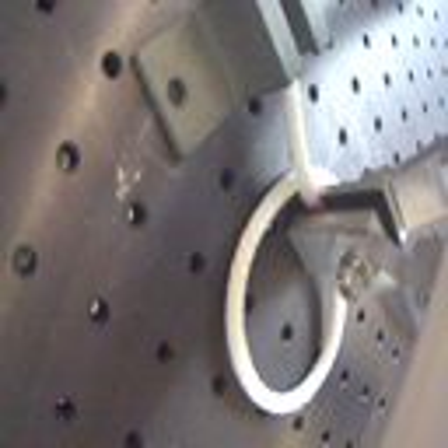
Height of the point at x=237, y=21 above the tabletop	0.017 meters
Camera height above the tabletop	0.102 meters
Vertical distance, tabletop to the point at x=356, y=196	0.030 meters
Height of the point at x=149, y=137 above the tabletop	0.000 meters
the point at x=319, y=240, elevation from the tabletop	0.020 meters
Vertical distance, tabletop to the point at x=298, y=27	0.022 meters
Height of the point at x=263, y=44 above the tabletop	0.023 meters
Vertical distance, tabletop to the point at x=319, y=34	0.027 meters
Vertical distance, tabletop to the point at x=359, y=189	0.033 meters
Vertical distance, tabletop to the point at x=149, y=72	0.000 meters
